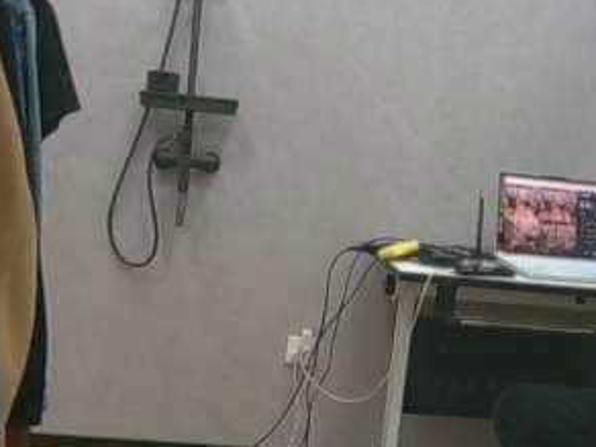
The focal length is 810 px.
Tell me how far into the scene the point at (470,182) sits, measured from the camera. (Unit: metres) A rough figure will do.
Roughly 2.51 metres from the viewpoint.

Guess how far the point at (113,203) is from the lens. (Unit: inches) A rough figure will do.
I'd estimate 96 inches.

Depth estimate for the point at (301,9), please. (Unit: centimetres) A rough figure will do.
About 243 centimetres.

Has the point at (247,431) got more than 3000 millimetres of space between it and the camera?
No

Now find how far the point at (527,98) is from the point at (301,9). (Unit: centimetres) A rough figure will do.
Best guess: 74 centimetres.

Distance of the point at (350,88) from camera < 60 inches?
No

